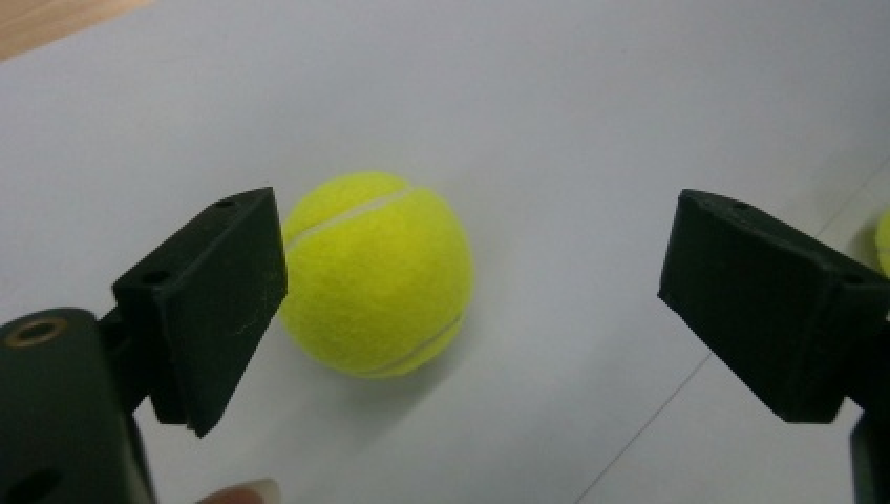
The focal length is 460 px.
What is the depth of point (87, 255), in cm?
17.8
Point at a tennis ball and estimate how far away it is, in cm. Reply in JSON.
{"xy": [374, 236], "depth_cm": 12.6}
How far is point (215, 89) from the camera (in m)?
0.21
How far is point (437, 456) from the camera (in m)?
0.16
